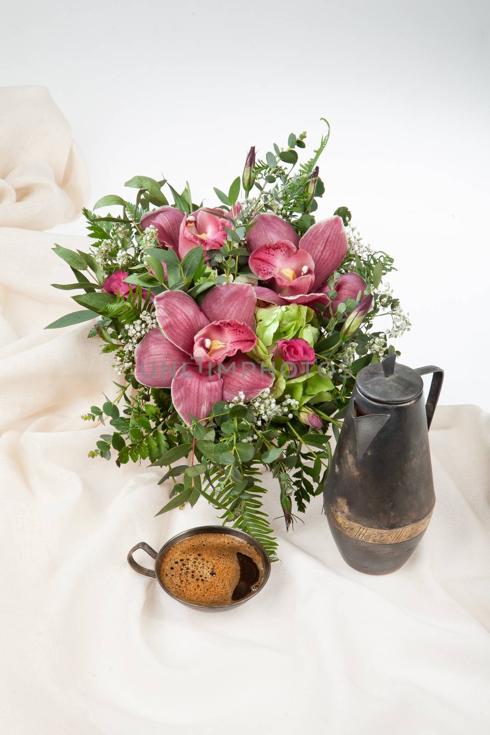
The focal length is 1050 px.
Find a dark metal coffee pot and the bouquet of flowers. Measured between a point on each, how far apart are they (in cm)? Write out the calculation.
Dark metal coffee pot: pixel (383, 467), depth ≈ 84.8 cm
Bouquet of flowers: pixel (231, 332), depth ≈ 89.8 cm
Difference in the image plane ≈ 16.6 cm
Depth difference = 89.8 - 84.8 = 5.0 cm
Distance = √(difference in the image plane² + depth difference²) = √(16.6² + 5.0²) = 17.3 cm
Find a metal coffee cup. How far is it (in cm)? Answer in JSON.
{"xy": [188, 536], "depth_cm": 92.6}
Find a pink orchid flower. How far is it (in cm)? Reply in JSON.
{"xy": [202, 350], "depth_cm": 89.0}
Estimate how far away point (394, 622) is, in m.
0.895
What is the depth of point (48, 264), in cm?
120.3
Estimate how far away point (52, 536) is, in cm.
96.5
